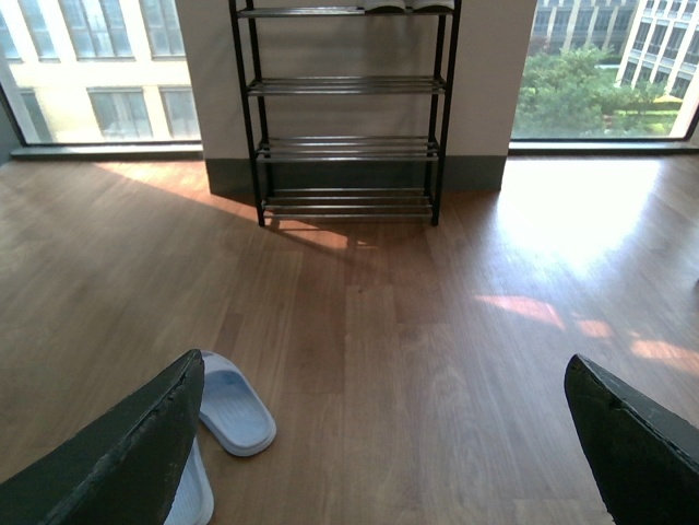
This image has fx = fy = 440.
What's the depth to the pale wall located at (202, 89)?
Maybe 1221 mm.
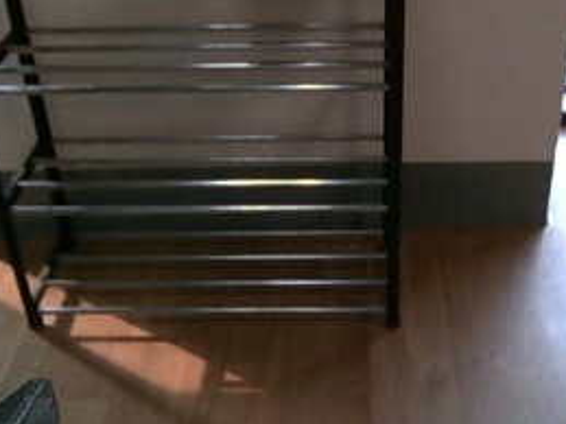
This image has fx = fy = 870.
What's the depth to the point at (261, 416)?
Maybe 983 mm.
